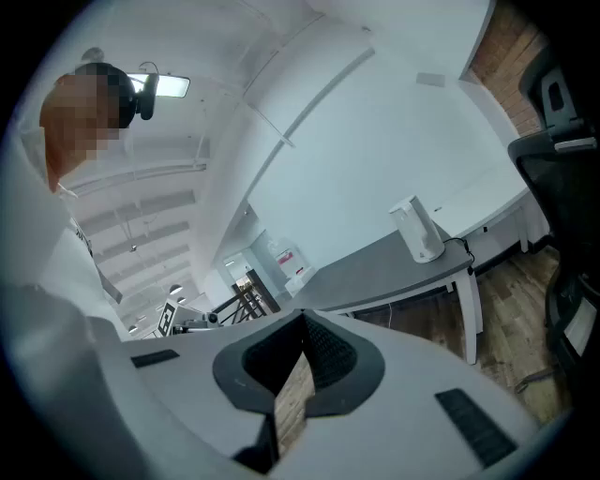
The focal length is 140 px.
**Question:** What is the distance between the camera and the spot at pixel (333, 204)? In meters, please. Return JSON.
**Answer:** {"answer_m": 1.28}

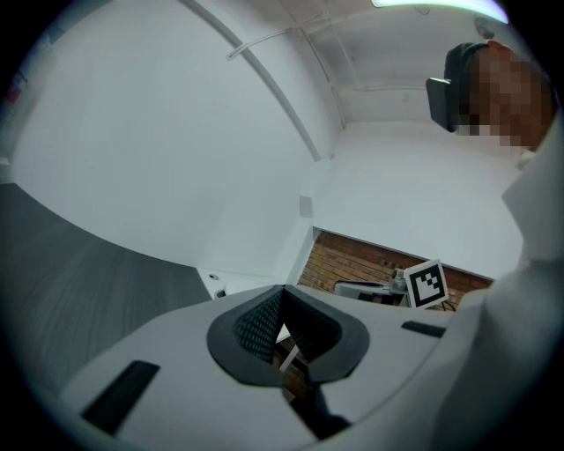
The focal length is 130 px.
**Question:** What is the distance between the camera and the spot at pixel (324, 223)? In meters, please. Return JSON.
**Answer:** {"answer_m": 1.27}

